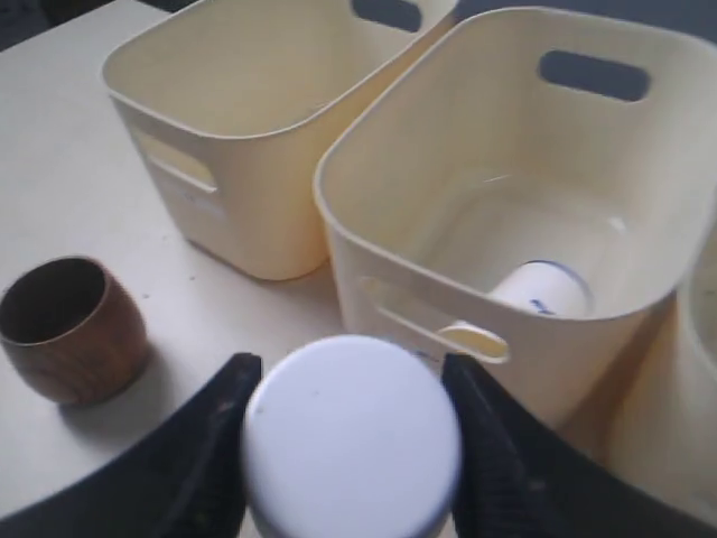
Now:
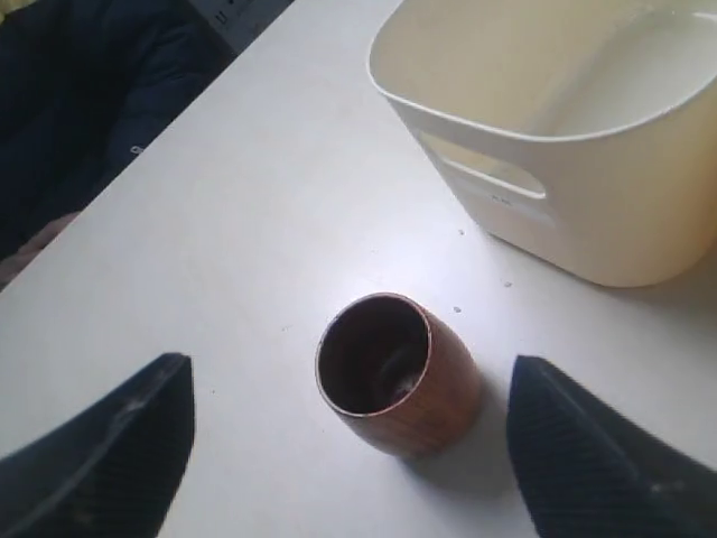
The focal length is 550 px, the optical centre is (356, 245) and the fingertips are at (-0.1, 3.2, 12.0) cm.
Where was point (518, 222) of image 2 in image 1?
[202, 220]
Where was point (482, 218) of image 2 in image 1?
[180, 222]
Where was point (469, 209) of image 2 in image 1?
[173, 216]
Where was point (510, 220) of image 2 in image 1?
[198, 219]
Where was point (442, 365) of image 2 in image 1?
[113, 310]
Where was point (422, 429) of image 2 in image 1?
[83, 363]
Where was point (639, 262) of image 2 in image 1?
[277, 256]
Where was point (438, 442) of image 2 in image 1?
[97, 380]
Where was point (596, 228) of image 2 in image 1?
[249, 219]
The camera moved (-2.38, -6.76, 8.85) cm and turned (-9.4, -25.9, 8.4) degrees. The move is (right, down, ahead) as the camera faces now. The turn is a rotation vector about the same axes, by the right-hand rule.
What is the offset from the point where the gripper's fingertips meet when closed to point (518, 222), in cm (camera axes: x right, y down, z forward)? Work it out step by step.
In image 1: (202, 220)
Lens distortion: small
Corrected for the turn = (202, 220) rotated by (9.4, 25.9, -8.4) degrees = (446, 133)
Disparity in y = 133 − 222 = -89 px
Pixels from centre = 133 − 245 = -112 px
Depth = (focal length × move down − pixels from centre × move ahead) / disparity = (550 × (-6.76) − (-112) × 8.85) / (-89) = (-3718 − (-991.2)) / (-89) = -2726.8 / (-89) = 30.6 cm
Right of the camera = (x − centre x) × depth / focal length = (518 − 356) × 30.6 / 550 = 9.0 cm
Down from the camera = (y − centre y) × depth / focal length = (222 − 245) × 30.6 / 550 = -1.3 cm
From the fingertips = (right, down, depth) − fingertips = (9.0, -1.3, 30.6) − (-0.1, 3.2, 12.0) = (9.1, -4.5, 18.6) cm
Would closing now pinch that exact spot? no
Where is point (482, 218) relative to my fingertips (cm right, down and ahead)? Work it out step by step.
In image 1: (180, 222)
Lens distortion: small
Corrected for the turn = (180, 222) rotated by (9.4, 25.9, -8.4) degrees = (426, 139)
Disparity in y = 139 − 218 = -79 px
Pixels from centre = 139 − 245 = -106 px
Depth = (focal length × move down − pixels from centre × move ahead) / disparity = (550 × (-6.76) − (-106) × 8.85) / (-79) = (-3718 − (-938.1)) / (-79) = -2779.9 / (-79) = 35.2 cm
Right of the camera = (x − centre x) × depth / focal length = (482 − 356) × 35.2 / 550 = 8.1 cm
Down from the camera = (y − centre y) × depth / focal length = (218 − 245) × 35.2 / 550 = -1.7 cm
From the fingertips = (right, down, depth) − fingertips = (8.1, -1.7, 35.2) − (-0.1, 3.2, 12.0) = (8.2, -4.9, 23.2) cm
Would closing now pinch that exact spot? no
